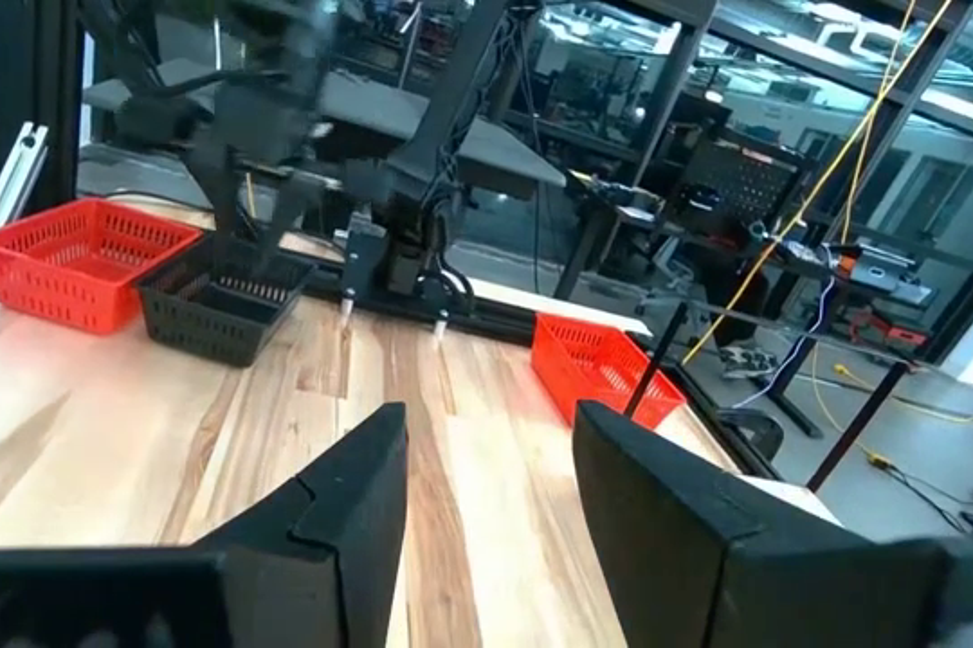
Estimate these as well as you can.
What forward advance puts the fingertips level with the black basket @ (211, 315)?
Answer:
~332 mm
lateral delta fingertips to the black basket
Answer:
190 mm to the left
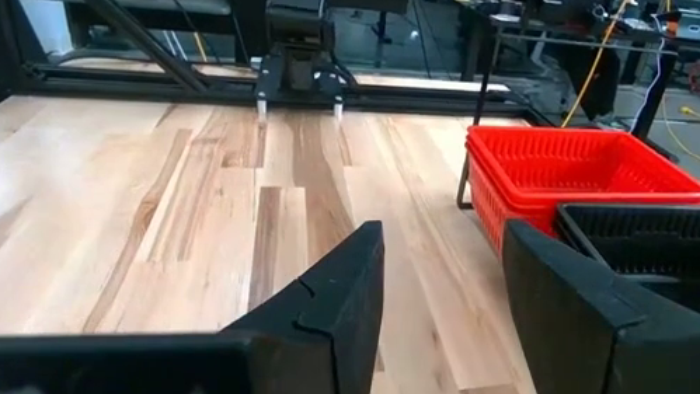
What forward advance puts the fingertips level with the red basket @ (539, 167)?
Answer:
~291 mm
lateral delta fingertips to the red basket @ (539, 167)
Answer:
111 mm to the right
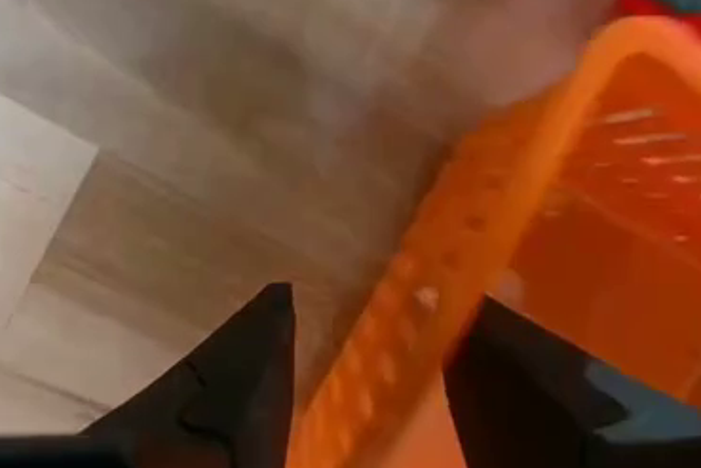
What forward advance puts the fingertips level with the orange basket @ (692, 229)?
Answer:
~37 mm
lateral delta fingertips to the orange basket
Answer:
79 mm to the right
